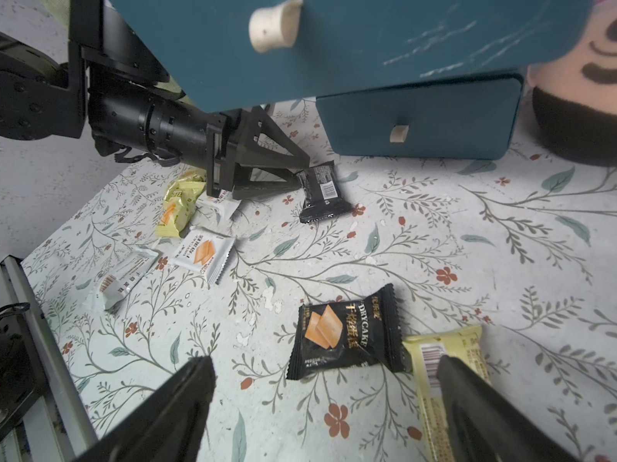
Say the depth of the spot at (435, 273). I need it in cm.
20.2 centimeters or so.
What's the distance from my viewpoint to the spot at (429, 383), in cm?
Its depth is about 15.1 centimeters.
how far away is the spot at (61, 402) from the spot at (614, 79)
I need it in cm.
~52.5 centimeters
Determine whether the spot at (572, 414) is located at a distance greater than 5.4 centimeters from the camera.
Yep.
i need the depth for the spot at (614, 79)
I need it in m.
It's about 0.151 meters away.
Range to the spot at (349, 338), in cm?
About 18.3 centimeters.
